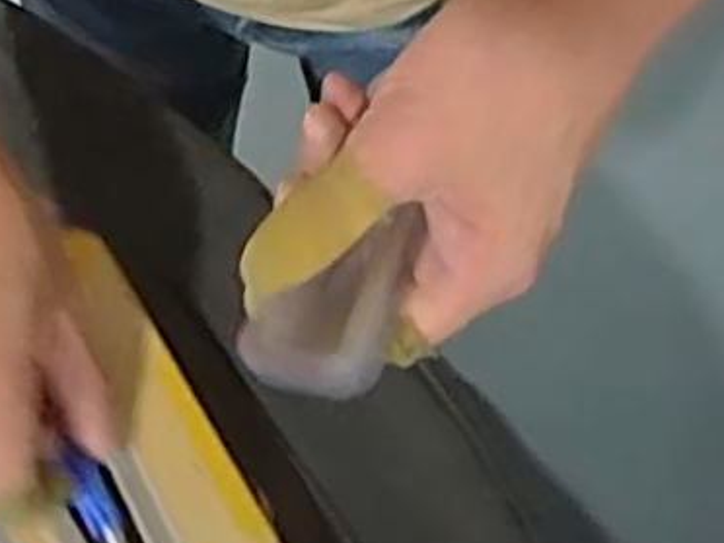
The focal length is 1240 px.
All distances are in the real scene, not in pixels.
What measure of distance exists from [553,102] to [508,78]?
0.044ft

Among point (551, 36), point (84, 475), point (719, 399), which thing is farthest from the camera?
point (719, 399)

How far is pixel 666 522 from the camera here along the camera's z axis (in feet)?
4.273

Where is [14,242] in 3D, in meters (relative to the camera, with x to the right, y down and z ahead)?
(-0.109, -0.009, 0.383)

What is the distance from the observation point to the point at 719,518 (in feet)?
4.258

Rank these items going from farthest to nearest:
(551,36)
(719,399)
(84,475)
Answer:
(719,399)
(84,475)
(551,36)

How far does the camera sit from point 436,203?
0.339 m

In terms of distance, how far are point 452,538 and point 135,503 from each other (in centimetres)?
13.0

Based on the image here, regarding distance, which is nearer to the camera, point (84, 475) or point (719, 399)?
point (84, 475)

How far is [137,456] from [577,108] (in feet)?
0.683

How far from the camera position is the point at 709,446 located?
132.5cm

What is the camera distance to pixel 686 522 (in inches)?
51.22

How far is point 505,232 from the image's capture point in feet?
1.117

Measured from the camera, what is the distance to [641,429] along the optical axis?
4.394 ft

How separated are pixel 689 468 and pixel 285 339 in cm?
105.0

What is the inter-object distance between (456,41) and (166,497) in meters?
0.204

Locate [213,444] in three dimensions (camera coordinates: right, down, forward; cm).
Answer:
(-5.4, 6.3, 45.0)

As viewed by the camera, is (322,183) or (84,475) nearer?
(322,183)

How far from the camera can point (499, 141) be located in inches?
12.84

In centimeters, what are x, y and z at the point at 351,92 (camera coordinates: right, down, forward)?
(-0.3, -5.5, 37.8)

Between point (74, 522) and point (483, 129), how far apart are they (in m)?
0.208

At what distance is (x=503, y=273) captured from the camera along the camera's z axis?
34.7 centimetres

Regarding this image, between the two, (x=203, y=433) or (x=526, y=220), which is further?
(x=203, y=433)
